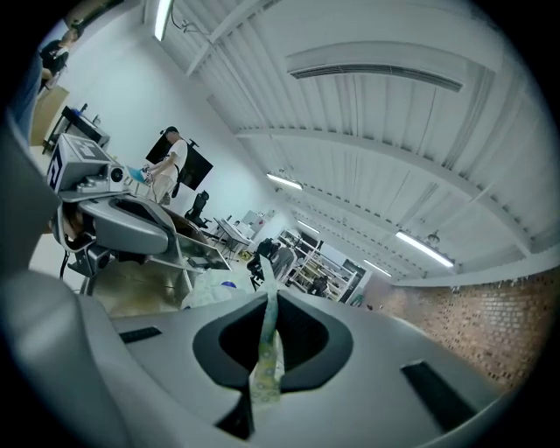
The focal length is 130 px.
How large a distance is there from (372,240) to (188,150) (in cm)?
490.3

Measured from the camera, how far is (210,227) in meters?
3.369

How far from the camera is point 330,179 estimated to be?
2.452 metres

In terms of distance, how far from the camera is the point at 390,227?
212.5 centimetres

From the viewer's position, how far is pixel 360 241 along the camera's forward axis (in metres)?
3.463

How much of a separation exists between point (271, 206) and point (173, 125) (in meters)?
3.659

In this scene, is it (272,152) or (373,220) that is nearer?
(373,220)

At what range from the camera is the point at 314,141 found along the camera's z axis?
159.9 cm

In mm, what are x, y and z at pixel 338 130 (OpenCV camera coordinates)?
(752, -1172, 1398)

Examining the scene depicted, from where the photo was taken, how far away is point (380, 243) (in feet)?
10.193

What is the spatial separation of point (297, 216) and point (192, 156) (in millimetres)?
3539

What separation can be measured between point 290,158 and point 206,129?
196.7 cm

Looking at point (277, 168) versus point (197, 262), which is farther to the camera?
point (277, 168)

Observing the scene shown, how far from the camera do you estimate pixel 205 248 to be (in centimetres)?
54.5

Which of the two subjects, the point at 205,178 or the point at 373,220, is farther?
the point at 205,178

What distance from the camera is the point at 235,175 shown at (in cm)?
334.0

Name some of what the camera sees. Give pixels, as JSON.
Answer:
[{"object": "thin plastic strip", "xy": [264, 360]}]

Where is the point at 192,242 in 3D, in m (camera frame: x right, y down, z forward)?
(-0.357, 0.083, 0.489)
